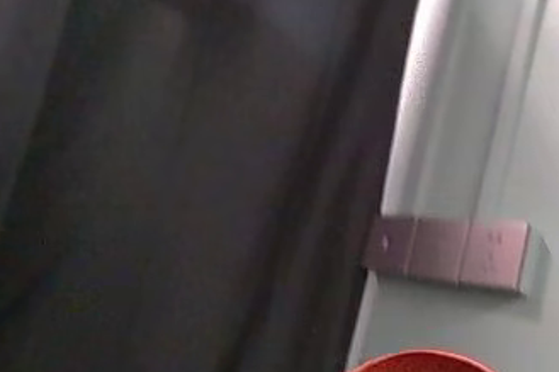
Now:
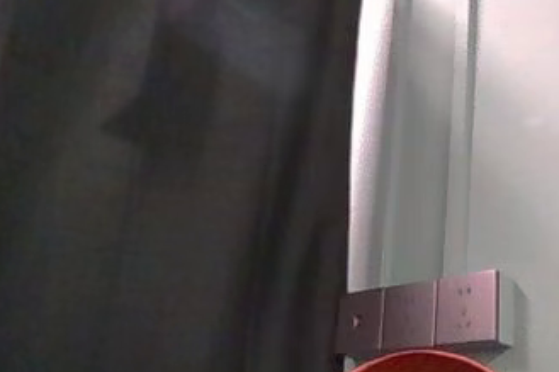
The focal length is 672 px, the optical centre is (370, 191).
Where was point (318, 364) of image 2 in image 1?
[345, 277]
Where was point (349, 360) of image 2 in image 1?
[373, 277]
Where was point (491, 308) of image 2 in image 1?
[517, 259]
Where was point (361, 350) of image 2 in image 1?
[387, 268]
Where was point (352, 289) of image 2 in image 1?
[386, 210]
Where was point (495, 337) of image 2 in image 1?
[515, 285]
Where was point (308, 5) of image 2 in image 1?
out of view
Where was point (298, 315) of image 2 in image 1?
[332, 227]
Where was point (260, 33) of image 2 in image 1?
out of view
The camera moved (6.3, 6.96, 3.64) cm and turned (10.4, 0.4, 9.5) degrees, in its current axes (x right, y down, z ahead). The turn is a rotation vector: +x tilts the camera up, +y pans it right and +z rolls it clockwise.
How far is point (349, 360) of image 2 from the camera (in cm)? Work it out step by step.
In image 1: (373, 277)
Lens distortion: small
Corrected for the turn = (373, 277) rotated by (-10.4, -0.4, -9.5) degrees = (393, 403)
Shift in x = 393 − 349 = 44 px
Pixels from centre = 393 − 370 = 23 px
Depth = (focal length × move right − pixels from centre × move ahead) ÷ shift = (672 × 6.3 − 23 × 3.64) ÷ 44 = (4233.6 − 83.72) ÷ 44 = 4149.88 ÷ 44 = 94.3 cm
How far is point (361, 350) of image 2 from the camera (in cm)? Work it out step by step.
In image 1: (387, 268)
Lens distortion: small
Corrected for the turn = (387, 268) rotated by (-10.4, -0.4, -9.5) degrees = (406, 391)
Shift in x = 406 − 361 = 45 px
Pixels from centre = 406 − 370 = 36 px
Depth = (focal length × move right − pixels from centre × move ahead) ÷ shift = (672 × 6.3 − 36 × 3.64) ÷ 45 = (4233.6 − 131.04) ÷ 45 = 4102.56 ÷ 45 = 91.2 cm
